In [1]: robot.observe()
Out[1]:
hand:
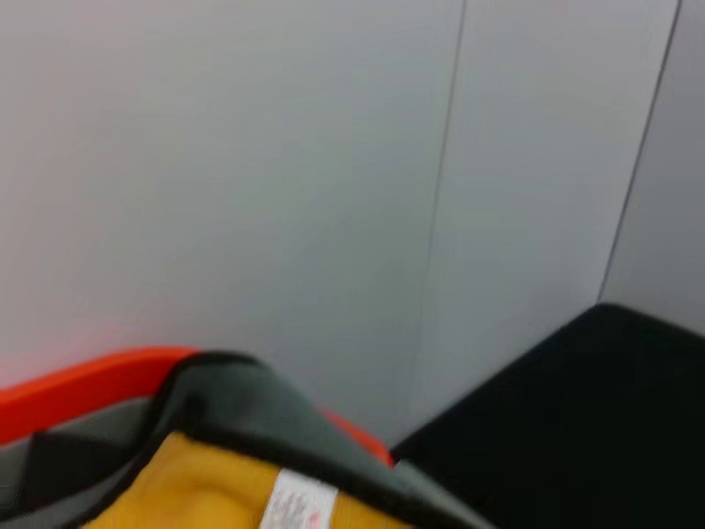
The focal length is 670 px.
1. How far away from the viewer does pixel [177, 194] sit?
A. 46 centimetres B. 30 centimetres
B
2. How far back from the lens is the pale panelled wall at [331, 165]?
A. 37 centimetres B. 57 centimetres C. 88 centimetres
A
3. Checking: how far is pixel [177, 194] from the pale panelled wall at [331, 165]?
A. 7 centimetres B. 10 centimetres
B
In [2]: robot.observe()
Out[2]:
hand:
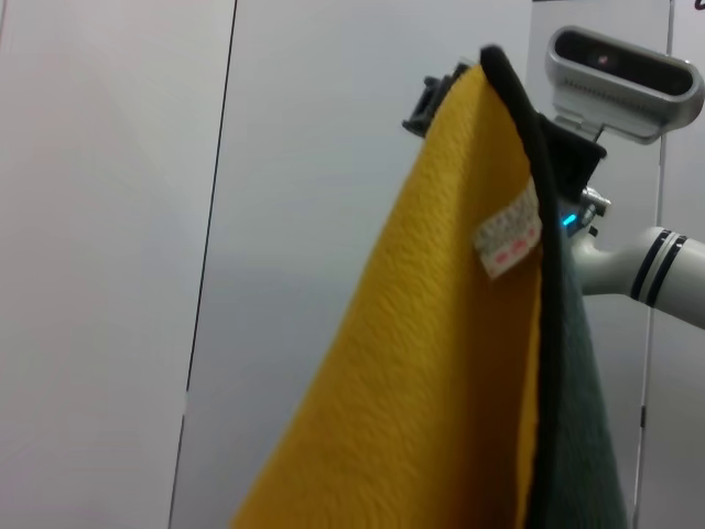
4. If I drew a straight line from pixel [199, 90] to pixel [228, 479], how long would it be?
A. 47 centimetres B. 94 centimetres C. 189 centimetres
A
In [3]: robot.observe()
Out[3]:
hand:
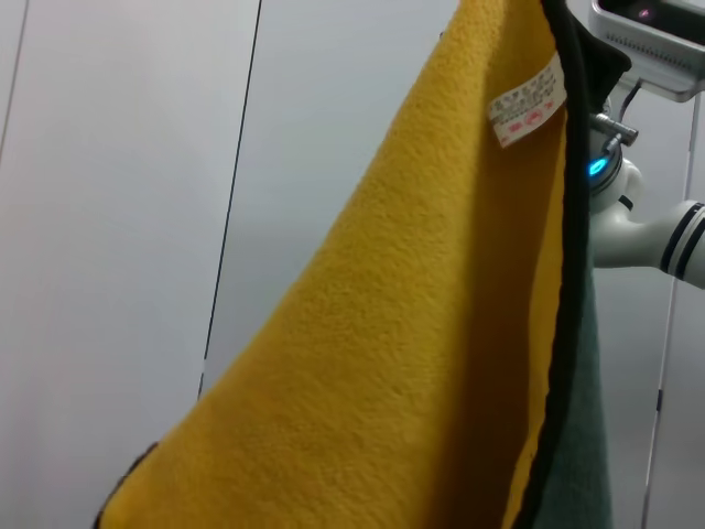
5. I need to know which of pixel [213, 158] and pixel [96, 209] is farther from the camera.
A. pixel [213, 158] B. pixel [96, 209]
A
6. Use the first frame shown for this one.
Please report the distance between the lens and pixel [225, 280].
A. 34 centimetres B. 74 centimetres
A
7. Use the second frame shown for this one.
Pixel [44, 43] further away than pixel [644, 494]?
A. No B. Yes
A
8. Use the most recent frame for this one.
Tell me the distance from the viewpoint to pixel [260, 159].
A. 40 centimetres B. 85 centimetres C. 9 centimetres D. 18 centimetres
B
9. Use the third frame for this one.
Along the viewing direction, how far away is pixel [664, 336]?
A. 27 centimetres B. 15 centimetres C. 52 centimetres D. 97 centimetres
D
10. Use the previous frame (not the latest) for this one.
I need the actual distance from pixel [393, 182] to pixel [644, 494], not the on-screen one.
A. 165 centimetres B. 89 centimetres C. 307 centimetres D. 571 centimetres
B
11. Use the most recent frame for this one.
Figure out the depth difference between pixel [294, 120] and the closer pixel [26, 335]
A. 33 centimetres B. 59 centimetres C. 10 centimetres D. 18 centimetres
A
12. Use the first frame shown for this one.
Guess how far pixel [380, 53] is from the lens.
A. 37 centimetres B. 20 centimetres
A
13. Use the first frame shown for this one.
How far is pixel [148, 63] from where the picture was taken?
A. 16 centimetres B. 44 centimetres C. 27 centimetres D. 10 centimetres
C
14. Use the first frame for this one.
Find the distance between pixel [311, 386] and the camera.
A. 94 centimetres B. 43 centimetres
B
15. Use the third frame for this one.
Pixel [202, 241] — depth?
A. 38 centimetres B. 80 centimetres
B
